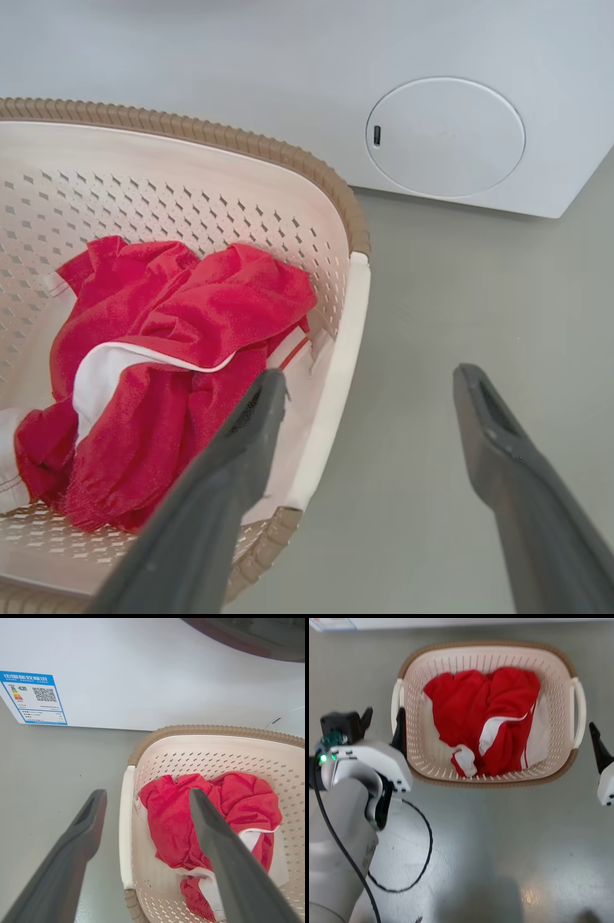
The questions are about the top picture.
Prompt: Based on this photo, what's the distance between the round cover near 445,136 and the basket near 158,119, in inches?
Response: 6.9 in

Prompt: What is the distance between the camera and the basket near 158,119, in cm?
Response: 22.6 cm

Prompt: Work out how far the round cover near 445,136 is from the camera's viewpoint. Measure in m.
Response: 0.280 m

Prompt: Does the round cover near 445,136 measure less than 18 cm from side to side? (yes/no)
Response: yes

